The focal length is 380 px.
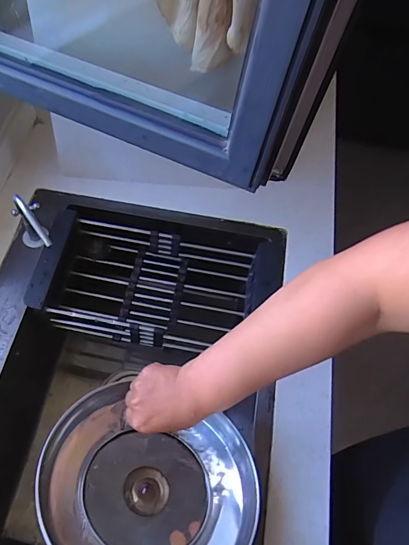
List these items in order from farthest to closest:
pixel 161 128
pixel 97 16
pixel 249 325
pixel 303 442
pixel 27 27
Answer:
pixel 97 16 > pixel 27 27 > pixel 303 442 > pixel 161 128 > pixel 249 325

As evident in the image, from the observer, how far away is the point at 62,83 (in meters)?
0.48

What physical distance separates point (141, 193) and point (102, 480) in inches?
18.91

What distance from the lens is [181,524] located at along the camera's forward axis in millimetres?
424

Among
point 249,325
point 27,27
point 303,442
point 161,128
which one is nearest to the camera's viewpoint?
point 249,325

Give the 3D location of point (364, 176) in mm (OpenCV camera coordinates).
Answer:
(614, -368, 1708)

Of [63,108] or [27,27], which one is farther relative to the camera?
[27,27]

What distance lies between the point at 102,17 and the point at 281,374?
753 millimetres

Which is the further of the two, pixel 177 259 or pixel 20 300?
pixel 177 259

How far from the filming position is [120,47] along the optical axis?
61.7 centimetres

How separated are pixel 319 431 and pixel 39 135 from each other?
2.389 feet

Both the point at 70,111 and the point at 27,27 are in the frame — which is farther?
the point at 27,27

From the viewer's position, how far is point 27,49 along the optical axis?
501 mm

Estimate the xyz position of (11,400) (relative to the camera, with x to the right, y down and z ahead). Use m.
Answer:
(-0.403, 0.268, 0.726)

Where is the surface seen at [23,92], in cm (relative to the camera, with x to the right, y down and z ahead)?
(-24.3, -23.6, 50.1)

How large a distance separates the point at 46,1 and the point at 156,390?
0.76 m

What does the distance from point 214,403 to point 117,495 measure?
17.4 cm

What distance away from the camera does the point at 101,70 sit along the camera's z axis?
493 mm

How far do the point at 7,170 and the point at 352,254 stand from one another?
0.59 m

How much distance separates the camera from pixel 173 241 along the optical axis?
2.280ft

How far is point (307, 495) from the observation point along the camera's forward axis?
48.7 cm

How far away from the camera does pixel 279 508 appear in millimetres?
470

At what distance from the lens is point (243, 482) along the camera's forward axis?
452 mm
